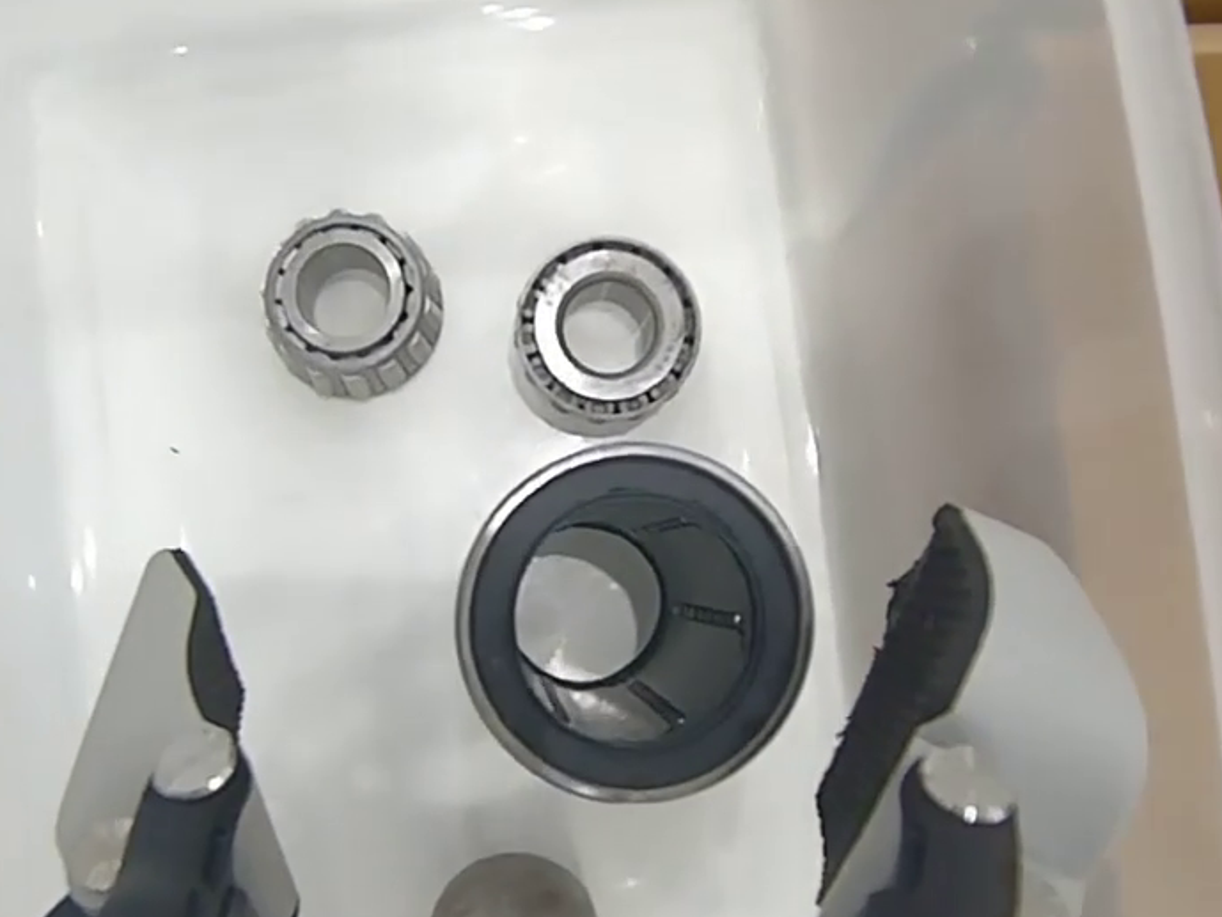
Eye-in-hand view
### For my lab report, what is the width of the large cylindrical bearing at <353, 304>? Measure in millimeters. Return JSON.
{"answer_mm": 35}

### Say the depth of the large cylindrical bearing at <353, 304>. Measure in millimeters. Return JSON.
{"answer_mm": 183}

